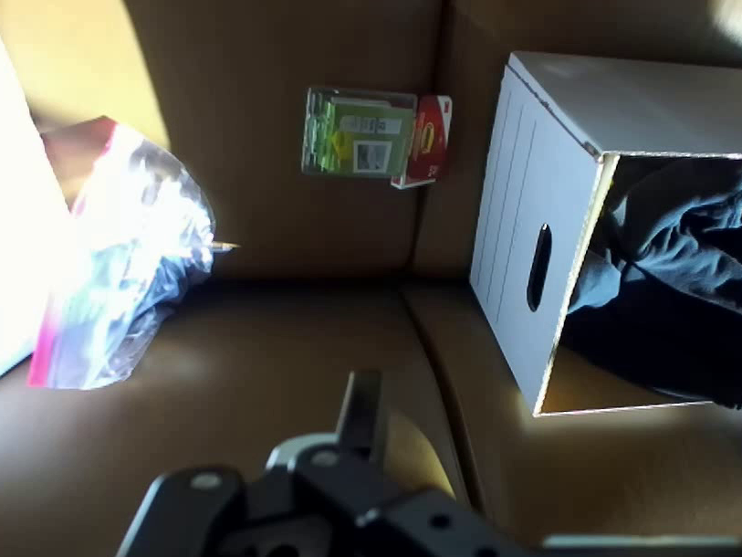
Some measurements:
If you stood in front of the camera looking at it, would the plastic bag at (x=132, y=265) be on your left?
no
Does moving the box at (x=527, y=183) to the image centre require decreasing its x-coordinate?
yes
